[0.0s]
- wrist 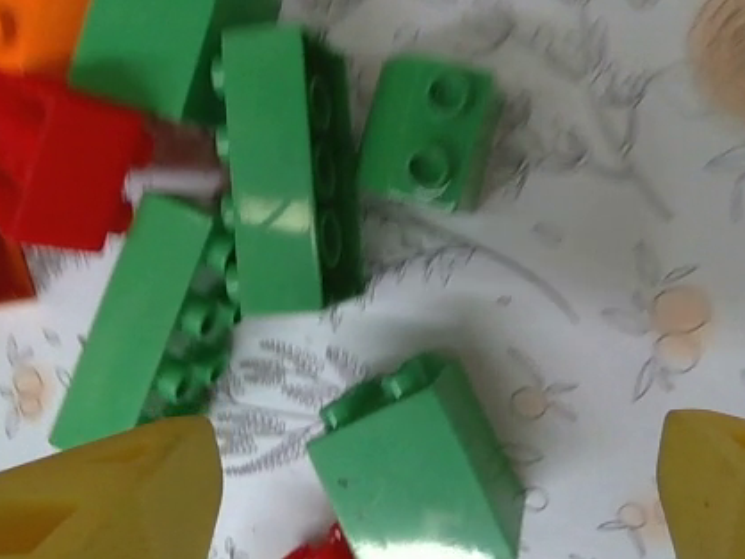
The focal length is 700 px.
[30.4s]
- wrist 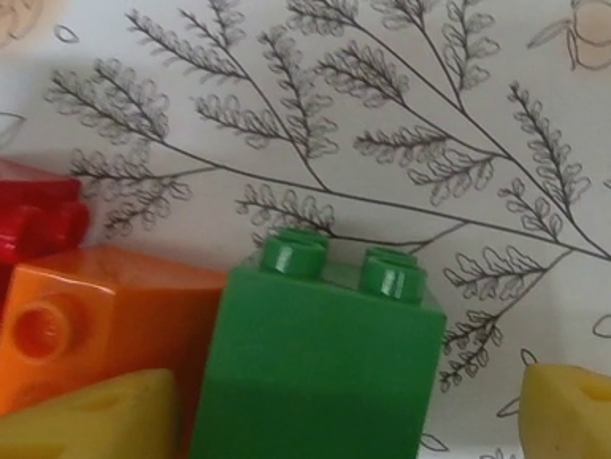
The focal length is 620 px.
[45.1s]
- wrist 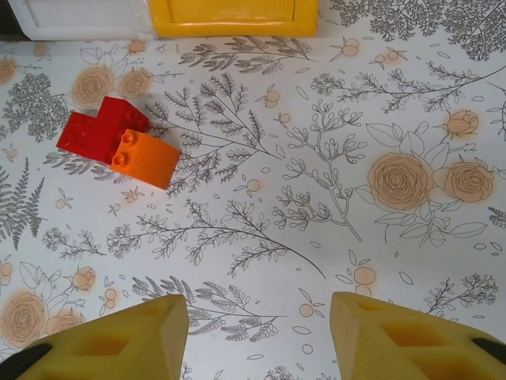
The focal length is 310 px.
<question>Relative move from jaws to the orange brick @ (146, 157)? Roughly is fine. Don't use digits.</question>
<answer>left by three inches, up by zero inches, forward by five inches</answer>
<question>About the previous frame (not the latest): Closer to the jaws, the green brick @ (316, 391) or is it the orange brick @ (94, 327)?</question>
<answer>the green brick</answer>
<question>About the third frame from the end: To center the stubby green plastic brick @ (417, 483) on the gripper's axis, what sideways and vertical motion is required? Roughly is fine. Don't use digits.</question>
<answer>left by zero inches, down by two inches</answer>
